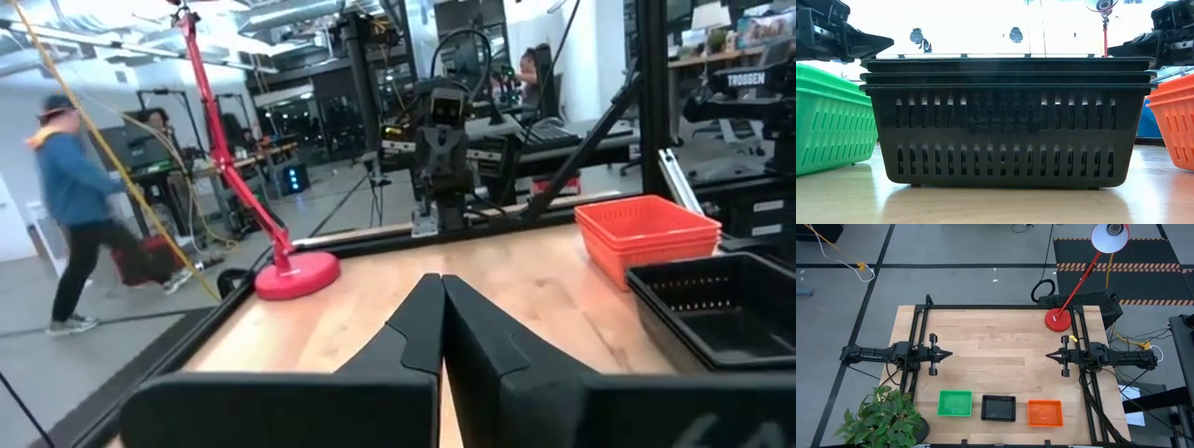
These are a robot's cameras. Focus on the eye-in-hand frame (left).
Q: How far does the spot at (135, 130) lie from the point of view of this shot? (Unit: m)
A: 3.684
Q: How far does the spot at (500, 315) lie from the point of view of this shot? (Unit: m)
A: 0.080
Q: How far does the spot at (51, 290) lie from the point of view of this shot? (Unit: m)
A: 3.627
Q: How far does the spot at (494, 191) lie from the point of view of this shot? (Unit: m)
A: 0.896
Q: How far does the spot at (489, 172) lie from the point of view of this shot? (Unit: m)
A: 0.590
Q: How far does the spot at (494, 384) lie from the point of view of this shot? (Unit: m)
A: 0.061
